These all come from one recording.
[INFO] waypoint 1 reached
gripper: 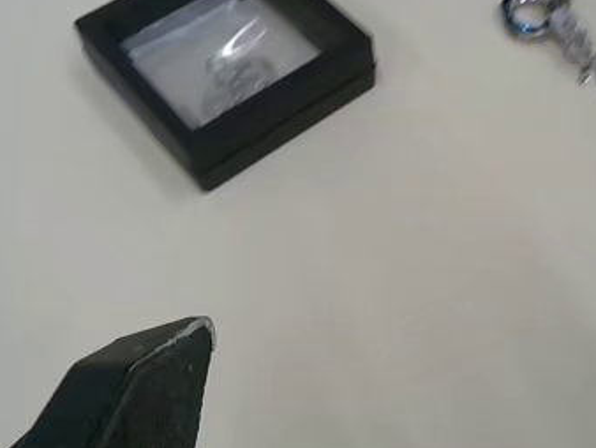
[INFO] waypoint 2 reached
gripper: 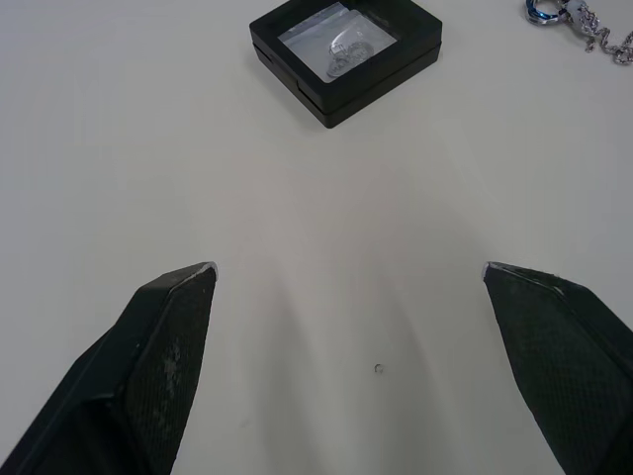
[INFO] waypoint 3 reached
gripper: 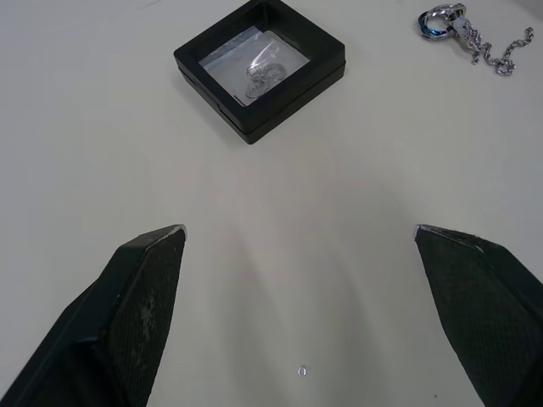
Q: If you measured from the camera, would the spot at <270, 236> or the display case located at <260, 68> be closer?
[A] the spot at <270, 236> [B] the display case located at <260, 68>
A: A
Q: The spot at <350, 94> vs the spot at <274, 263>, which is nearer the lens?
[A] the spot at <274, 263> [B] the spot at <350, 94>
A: A
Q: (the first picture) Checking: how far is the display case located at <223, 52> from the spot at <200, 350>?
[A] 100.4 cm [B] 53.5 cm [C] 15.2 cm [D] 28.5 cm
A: C
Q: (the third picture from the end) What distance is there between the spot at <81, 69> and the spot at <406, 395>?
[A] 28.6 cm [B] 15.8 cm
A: B
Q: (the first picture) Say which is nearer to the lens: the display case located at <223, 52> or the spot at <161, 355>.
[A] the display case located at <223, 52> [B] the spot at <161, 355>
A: B
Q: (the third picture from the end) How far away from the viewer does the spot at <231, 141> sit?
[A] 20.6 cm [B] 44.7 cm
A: A
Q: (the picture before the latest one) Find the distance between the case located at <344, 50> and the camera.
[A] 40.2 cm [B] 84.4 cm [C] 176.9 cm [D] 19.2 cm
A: D
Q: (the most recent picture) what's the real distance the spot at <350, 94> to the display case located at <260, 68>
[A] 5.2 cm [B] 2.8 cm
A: A
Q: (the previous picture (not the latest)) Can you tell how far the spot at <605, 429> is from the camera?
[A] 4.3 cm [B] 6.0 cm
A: B
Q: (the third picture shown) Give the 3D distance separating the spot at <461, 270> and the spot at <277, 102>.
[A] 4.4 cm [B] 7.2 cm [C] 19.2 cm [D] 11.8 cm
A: D
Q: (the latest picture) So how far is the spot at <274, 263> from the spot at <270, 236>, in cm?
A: 1.3 cm.
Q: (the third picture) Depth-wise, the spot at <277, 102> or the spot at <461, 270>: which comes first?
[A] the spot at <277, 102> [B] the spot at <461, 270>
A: B
